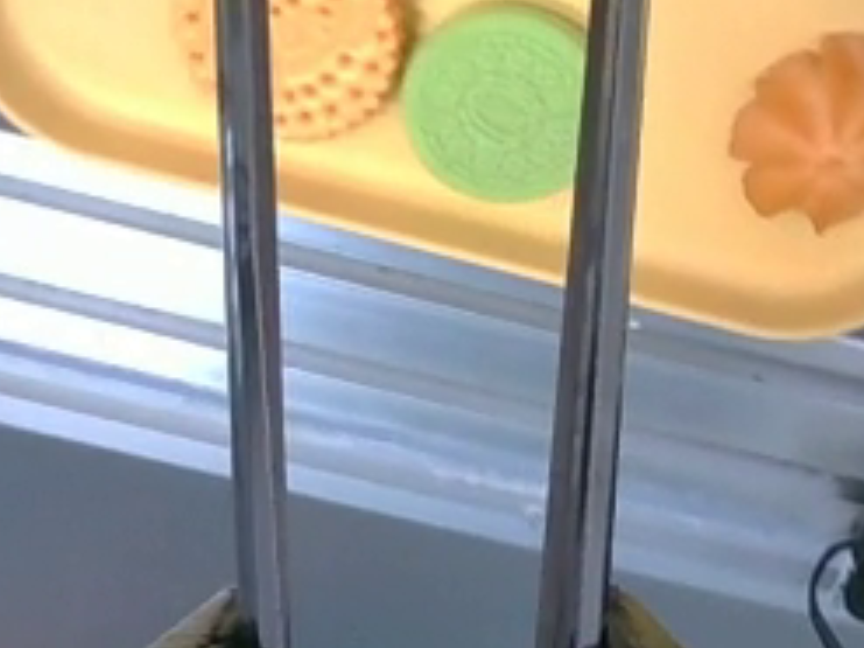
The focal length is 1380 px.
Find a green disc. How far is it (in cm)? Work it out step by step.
Pixel: (491, 99)
Opposite edges: (491, 1), (491, 201)
Span in the image = 201 - 1 = 200 px
True span ≈ 4.3 cm
Depth = focal length × true span / span in the image = 1380 × 4.3 / 200 = 29.7 cm
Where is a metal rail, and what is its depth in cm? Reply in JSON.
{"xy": [33, 148], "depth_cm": 32.2}
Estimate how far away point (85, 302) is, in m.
0.35
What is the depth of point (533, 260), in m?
0.31
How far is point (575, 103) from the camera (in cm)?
28.9
